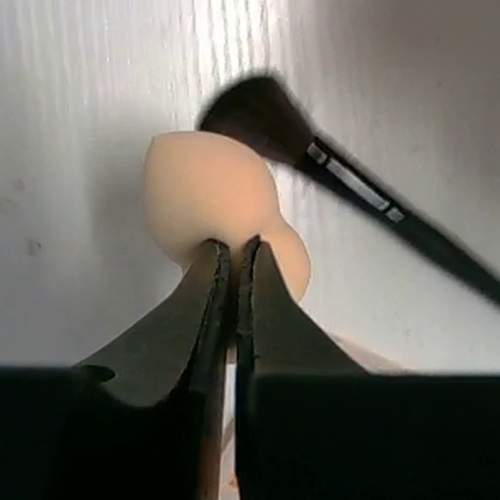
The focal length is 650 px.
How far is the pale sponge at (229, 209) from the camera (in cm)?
15.5
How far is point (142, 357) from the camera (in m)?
0.08
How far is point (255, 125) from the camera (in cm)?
20.7
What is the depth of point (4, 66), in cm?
19.3
